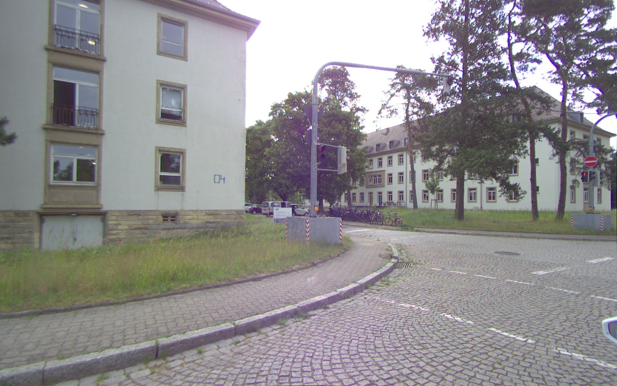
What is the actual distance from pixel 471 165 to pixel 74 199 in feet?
68.1

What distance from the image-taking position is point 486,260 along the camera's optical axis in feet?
28.7

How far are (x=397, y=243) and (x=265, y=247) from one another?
6902 millimetres

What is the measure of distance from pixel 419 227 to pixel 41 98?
2049 cm

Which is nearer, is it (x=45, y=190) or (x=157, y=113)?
(x=45, y=190)

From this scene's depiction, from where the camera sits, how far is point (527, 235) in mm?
15483

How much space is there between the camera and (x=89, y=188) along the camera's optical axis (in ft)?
50.1

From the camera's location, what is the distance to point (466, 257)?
9116mm

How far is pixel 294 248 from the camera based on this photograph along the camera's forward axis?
8.39 meters

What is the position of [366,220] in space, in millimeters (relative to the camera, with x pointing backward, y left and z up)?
(-25463, -4476, -1974)

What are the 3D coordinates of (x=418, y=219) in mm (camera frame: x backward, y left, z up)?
(-22562, -7687, -1633)

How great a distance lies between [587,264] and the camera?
7.90 meters

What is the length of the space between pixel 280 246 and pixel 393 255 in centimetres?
365

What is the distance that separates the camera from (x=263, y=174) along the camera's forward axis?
2065 inches

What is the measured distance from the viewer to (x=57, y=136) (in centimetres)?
1466

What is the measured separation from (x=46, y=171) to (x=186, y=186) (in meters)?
6.06

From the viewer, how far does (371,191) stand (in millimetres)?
68736

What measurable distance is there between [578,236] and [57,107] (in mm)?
28741

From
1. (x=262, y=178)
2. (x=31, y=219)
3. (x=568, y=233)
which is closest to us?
(x=31, y=219)

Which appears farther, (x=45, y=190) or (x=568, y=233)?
(x=568, y=233)

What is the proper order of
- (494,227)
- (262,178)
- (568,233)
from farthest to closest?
1. (262,178)
2. (494,227)
3. (568,233)

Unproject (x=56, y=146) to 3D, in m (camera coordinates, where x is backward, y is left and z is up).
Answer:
(-17.93, 14.44, 2.64)

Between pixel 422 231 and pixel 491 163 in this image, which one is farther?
pixel 491 163
